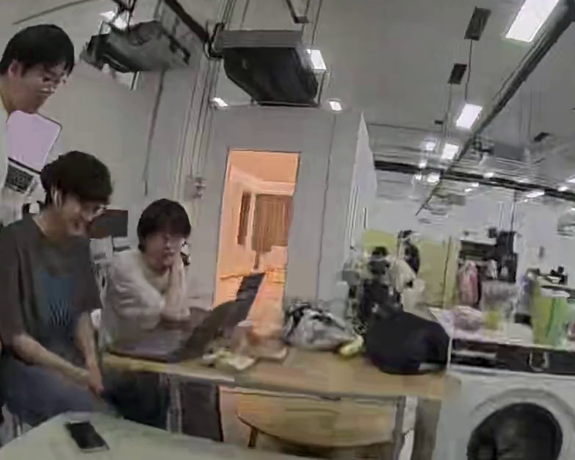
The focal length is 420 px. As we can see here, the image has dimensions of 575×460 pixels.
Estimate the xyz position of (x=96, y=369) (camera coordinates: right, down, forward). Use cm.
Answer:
(-67.2, 43.0, 130.7)

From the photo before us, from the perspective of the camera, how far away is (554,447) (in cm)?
107.2

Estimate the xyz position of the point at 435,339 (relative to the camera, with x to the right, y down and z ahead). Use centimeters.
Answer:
(43.5, 32.1, 115.0)

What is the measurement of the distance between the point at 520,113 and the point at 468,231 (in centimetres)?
284.6

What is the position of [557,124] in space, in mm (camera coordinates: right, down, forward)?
(5500, -2548, 7570)

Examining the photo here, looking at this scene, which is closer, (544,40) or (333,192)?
(544,40)

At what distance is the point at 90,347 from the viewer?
4.507ft

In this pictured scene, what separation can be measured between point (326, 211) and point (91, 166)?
5.020 metres

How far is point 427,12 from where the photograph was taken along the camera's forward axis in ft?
20.388

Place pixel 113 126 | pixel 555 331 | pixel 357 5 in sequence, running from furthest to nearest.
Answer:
1. pixel 357 5
2. pixel 113 126
3. pixel 555 331

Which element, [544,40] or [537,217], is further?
[537,217]

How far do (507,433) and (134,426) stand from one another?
1154 millimetres

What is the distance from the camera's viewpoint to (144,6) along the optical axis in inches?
193.91

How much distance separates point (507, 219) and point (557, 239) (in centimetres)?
111.7

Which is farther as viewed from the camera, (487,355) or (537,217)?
(537,217)

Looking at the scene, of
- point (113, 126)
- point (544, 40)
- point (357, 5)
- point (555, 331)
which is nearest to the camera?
point (555, 331)

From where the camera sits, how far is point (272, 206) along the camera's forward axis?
6389mm

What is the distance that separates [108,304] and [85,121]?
4338 millimetres

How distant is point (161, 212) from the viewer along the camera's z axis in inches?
63.42

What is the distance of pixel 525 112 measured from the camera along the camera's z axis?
7.690 m

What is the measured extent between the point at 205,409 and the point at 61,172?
39.79 inches

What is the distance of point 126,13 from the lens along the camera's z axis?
475.5cm

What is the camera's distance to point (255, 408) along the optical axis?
59.50 inches
